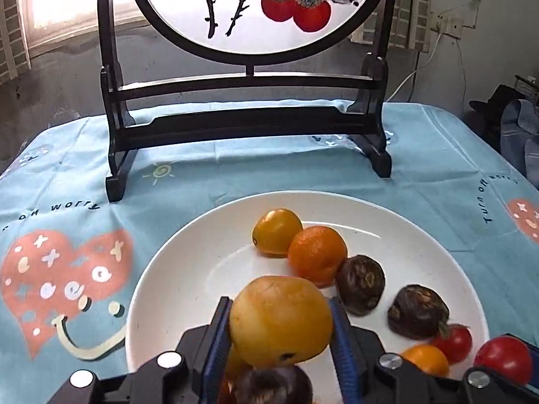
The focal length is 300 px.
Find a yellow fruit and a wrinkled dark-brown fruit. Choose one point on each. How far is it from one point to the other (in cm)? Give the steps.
Yellow fruit: at (280, 317), depth ≈ 9.7 cm
Wrinkled dark-brown fruit: at (361, 278), depth ≈ 20.4 cm
Offset across the image ≈ 5.8 cm
Depth offset = 20.4 - 9.7 = 10.7 cm
Distance = sqrt(offset across the image^2 + depth offset^2) = sqrt(5.8^2 + 10.7^2) = 12.2 cm
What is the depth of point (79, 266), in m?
0.229
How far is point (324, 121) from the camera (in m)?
0.392
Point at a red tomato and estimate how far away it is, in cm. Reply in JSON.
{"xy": [454, 344], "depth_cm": 16.5}
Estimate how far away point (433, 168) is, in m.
0.389
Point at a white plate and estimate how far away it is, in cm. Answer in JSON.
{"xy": [209, 260], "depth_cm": 24.0}
